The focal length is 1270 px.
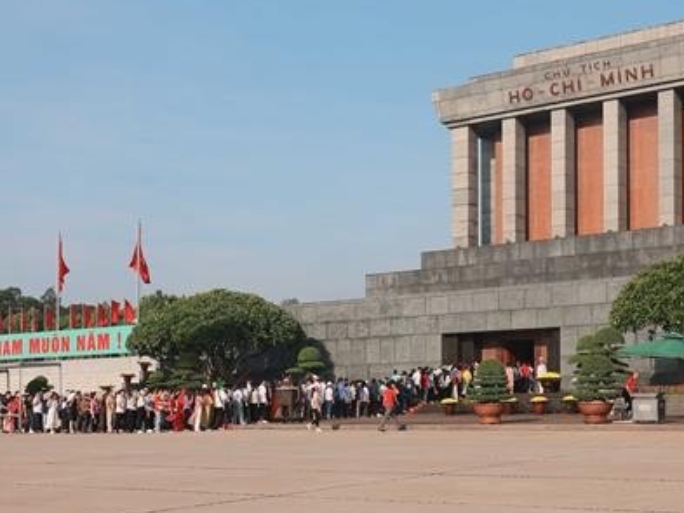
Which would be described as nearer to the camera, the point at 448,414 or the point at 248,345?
the point at 448,414

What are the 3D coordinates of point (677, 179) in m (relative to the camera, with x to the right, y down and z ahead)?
(12.91, -2.95, 49.05)

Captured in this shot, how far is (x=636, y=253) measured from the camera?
46.4 meters

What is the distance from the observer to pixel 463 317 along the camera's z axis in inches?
1903

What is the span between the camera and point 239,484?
16.5 meters

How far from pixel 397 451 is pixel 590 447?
342 cm

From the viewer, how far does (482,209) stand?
185ft

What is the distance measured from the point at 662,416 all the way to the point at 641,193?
21199 mm

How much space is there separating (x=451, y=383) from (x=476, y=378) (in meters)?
8.91

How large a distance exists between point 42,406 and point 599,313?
766 inches

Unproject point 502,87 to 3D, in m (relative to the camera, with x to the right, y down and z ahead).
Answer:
(6.79, -7.16, 53.92)

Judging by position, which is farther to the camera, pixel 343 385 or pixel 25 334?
pixel 25 334

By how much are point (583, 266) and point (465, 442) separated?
23.3 metres

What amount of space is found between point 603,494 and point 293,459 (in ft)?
27.3

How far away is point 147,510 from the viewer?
13.4 meters

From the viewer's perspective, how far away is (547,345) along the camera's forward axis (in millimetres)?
46983

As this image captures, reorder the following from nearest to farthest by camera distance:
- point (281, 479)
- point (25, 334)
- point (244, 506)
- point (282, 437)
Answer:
point (244, 506)
point (281, 479)
point (282, 437)
point (25, 334)

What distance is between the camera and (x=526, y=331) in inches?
1852

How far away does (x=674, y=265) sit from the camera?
1505 inches

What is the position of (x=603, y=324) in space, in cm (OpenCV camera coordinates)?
(904, 235, 4428)

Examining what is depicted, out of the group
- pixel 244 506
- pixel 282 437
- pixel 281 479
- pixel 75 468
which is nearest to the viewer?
pixel 244 506

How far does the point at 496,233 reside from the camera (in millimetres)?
55259

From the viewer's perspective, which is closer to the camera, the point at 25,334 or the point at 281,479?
the point at 281,479
